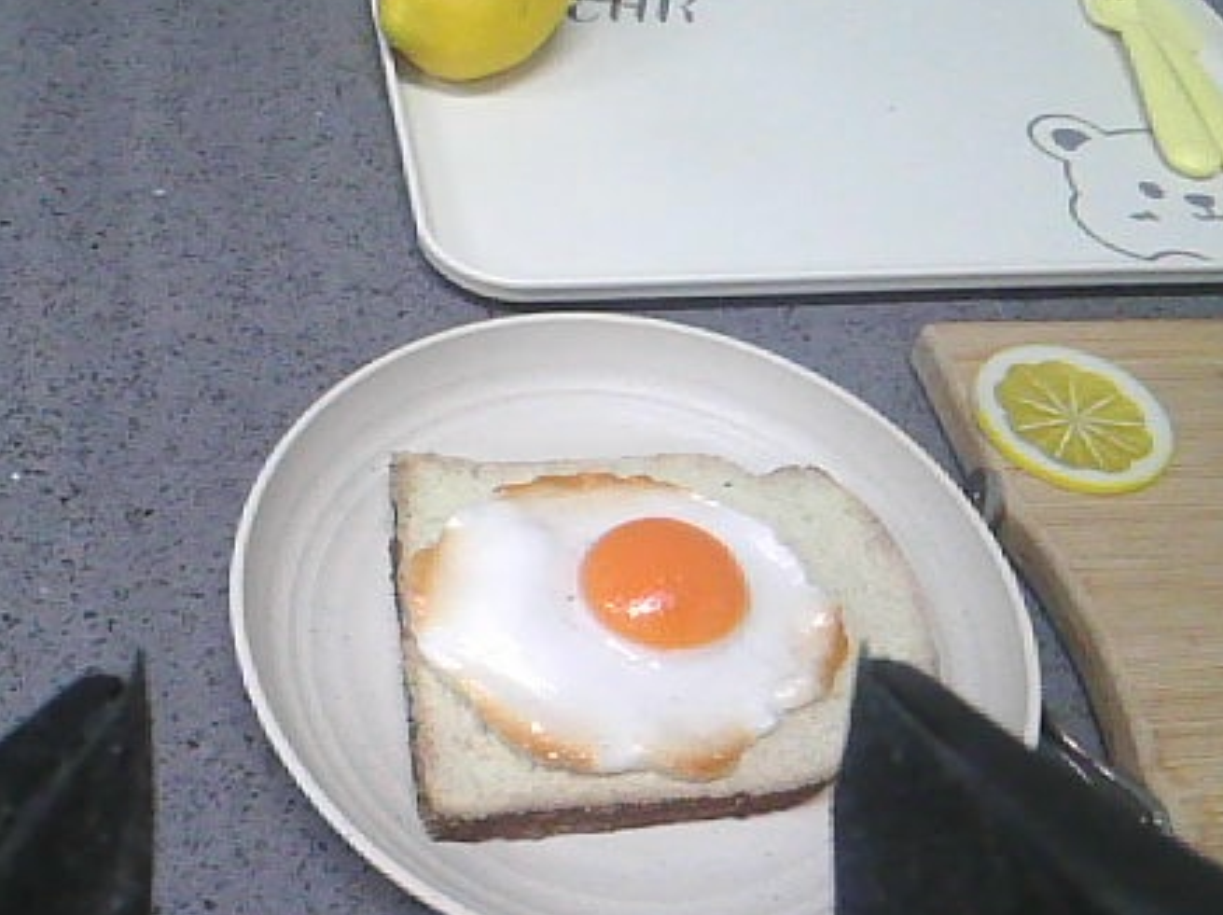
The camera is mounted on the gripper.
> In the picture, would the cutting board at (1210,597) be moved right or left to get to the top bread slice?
left
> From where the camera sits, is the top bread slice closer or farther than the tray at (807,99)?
closer
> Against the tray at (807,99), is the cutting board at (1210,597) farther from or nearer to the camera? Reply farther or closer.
closer
